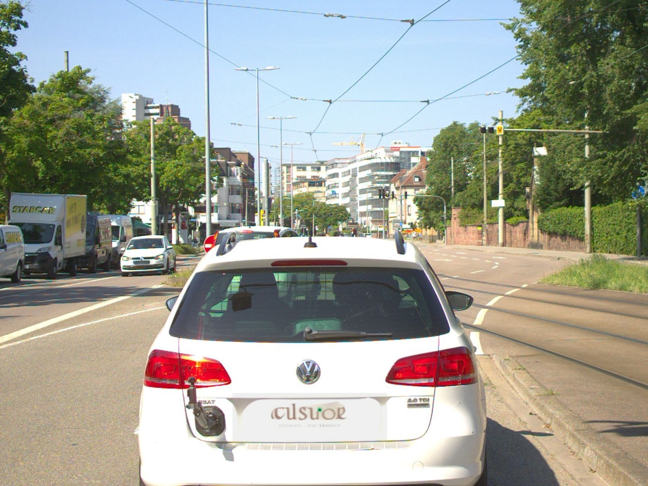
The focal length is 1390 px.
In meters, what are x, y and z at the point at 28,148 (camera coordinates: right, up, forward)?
(-12.16, 3.87, 57.24)

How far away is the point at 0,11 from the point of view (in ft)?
161

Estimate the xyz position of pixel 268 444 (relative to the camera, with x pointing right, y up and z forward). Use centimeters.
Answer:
(-25, -88, 611)

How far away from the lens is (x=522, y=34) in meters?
55.6

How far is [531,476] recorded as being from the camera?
858 centimetres

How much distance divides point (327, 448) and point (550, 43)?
164 feet

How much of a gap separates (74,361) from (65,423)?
5250 mm

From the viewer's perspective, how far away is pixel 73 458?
9326mm

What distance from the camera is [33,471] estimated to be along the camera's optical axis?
349 inches

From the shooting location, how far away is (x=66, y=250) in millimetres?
50651

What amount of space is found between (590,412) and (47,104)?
166 feet

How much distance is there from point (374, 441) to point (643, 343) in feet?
39.7

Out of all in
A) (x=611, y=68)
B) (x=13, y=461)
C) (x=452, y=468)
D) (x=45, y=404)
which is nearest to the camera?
(x=452, y=468)

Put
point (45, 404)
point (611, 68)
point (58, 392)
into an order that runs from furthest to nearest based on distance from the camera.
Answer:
point (611, 68) > point (58, 392) > point (45, 404)

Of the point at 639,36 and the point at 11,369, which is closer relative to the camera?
the point at 11,369

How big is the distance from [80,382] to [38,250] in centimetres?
3347

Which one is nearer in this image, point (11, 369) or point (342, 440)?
point (342, 440)

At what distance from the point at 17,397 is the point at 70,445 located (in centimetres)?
306

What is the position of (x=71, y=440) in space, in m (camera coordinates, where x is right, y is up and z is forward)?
(-1.84, -1.43, 10.13)

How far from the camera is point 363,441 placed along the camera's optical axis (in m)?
6.06

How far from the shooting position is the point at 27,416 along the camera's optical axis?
1152cm

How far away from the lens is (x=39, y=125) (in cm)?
5580

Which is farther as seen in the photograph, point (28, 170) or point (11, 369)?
point (28, 170)
